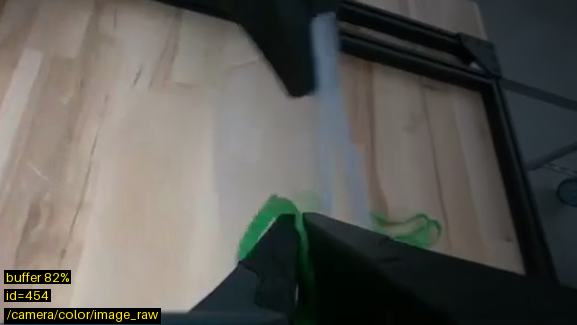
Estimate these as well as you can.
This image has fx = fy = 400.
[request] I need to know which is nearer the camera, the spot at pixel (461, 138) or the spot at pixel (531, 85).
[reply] The spot at pixel (461, 138) is closest.
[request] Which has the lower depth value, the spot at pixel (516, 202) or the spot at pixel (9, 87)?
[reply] Looks like the spot at pixel (9, 87).
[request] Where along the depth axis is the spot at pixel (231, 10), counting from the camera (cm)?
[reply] The camera is 12.1 centimetres from the spot at pixel (231, 10).
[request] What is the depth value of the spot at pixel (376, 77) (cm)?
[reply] Roughly 49.2 centimetres from the viewpoint.
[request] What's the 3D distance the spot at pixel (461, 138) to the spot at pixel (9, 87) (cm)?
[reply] My estimate is 49.1 centimetres.
